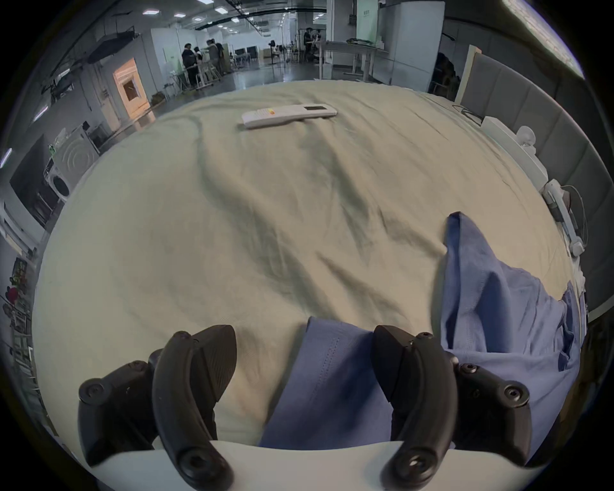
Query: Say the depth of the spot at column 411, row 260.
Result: I'd estimate 118 millimeters.
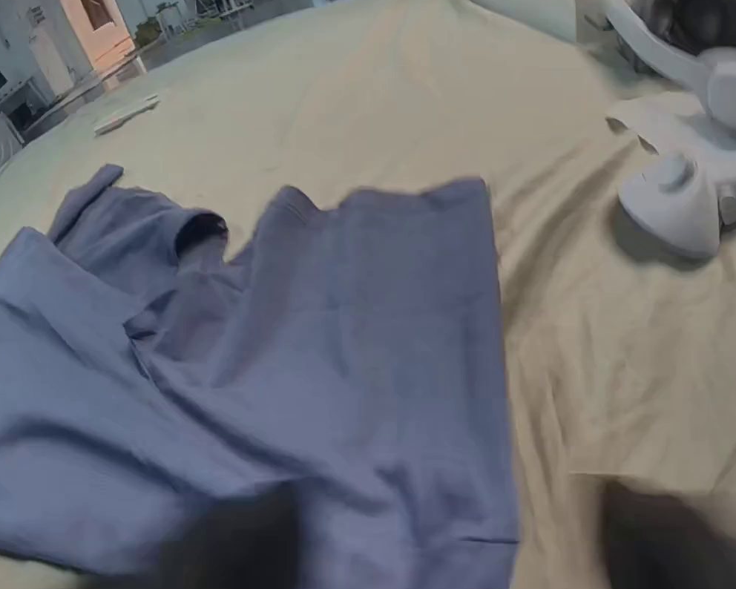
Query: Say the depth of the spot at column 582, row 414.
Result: I'd estimate 145 millimeters.
